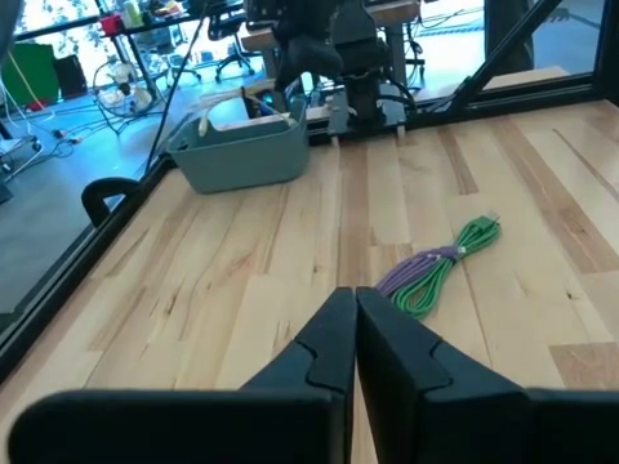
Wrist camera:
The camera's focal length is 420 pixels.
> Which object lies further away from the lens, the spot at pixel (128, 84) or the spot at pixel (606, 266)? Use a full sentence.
Comparing the spot at pixel (606, 266) and the spot at pixel (128, 84), the more distant object is the spot at pixel (128, 84).
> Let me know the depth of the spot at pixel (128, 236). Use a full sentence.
The spot at pixel (128, 236) is at a depth of 60.9 cm.
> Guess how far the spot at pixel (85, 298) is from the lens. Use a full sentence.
From the viewpoint of this photo, the spot at pixel (85, 298) is 50.6 cm away.
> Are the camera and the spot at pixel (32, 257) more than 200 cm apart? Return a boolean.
True
